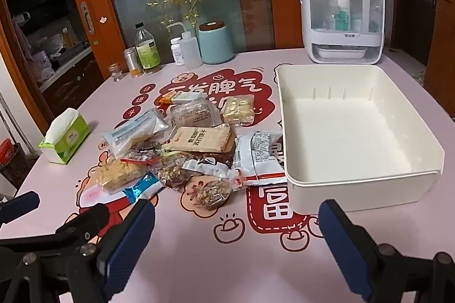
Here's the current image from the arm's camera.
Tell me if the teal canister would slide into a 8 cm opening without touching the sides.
no
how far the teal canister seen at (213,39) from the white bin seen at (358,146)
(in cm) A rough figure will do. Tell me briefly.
Roughly 55 cm.
